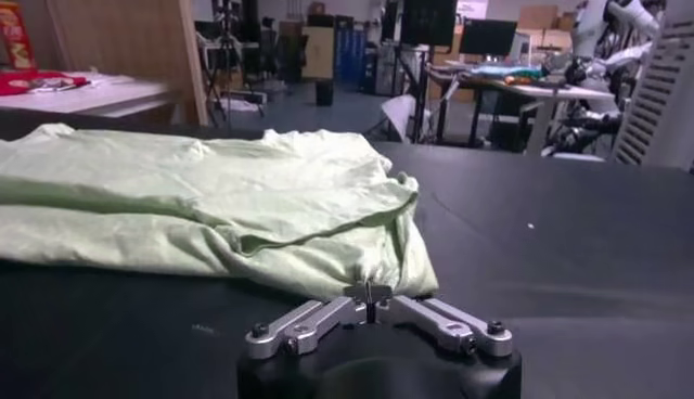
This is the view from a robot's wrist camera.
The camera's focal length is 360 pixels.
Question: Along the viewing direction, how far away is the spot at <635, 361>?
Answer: 0.209 m

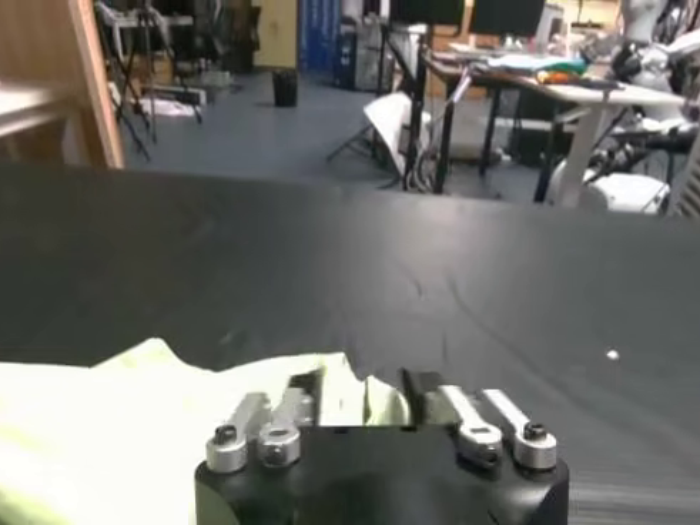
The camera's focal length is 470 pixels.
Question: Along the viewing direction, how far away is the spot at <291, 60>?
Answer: 7.276 m

